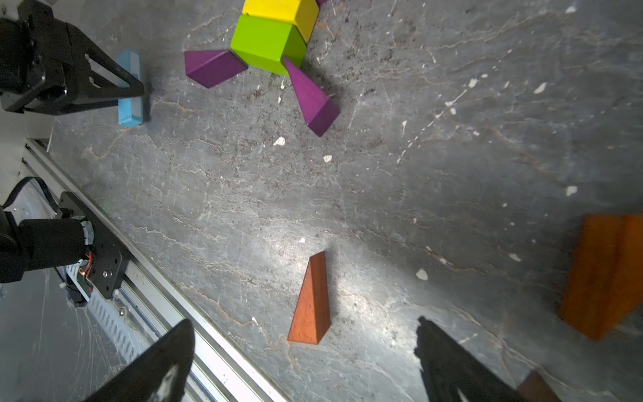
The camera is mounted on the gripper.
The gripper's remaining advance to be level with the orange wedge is 5.6 cm.
